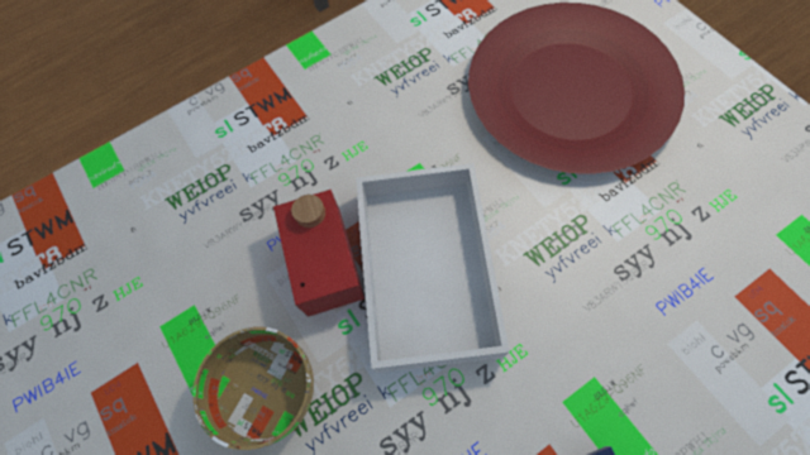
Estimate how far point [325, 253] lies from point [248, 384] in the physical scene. 141 millimeters.
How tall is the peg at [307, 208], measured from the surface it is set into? 12 millimeters.
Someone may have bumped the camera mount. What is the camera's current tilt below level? 67 deg.
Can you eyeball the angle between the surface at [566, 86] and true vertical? 90 deg.
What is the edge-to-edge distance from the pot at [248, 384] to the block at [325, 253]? 25 millimeters.
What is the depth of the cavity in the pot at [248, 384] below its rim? 36 millimeters.
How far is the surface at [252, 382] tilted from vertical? 90 deg.
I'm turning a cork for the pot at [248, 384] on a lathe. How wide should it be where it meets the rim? 95 millimeters.
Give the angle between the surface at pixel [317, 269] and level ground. 0 deg.
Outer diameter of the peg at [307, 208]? 29 millimeters.
